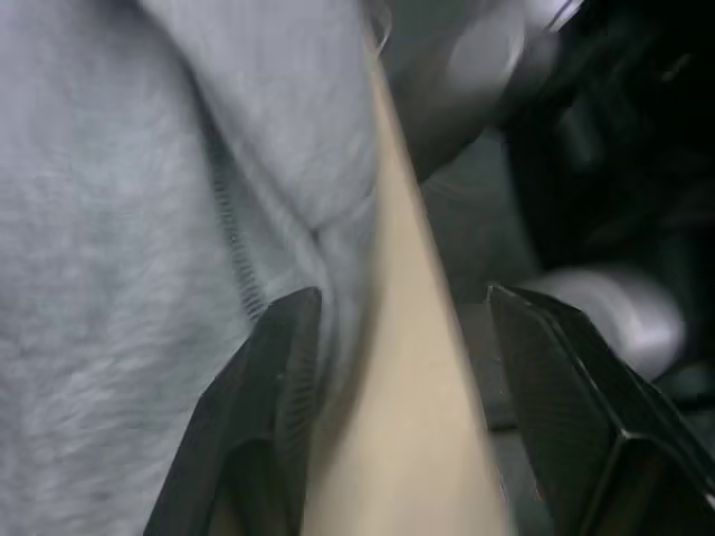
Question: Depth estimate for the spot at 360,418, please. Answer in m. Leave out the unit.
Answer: 0.128

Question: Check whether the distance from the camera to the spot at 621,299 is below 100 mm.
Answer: Nope

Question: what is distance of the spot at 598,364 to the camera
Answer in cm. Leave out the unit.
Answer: 6.8

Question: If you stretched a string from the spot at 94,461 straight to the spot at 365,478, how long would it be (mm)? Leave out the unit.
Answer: 73

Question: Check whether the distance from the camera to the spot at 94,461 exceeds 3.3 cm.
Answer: Yep

